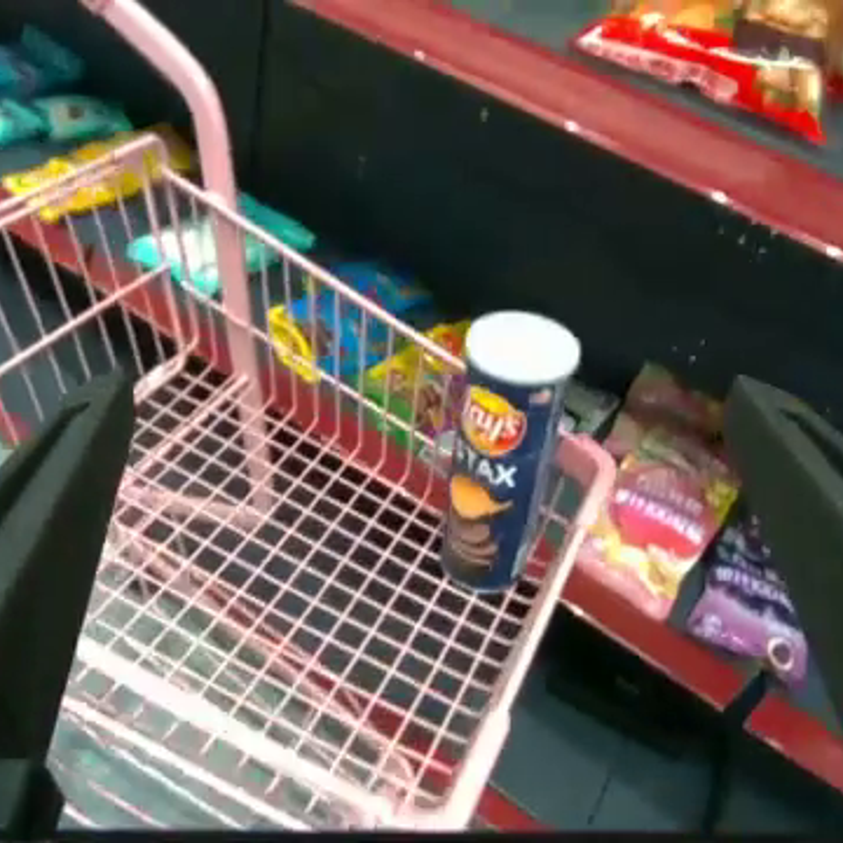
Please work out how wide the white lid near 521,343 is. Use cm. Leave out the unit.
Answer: 6.8
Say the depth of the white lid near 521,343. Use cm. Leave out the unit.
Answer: 46.8
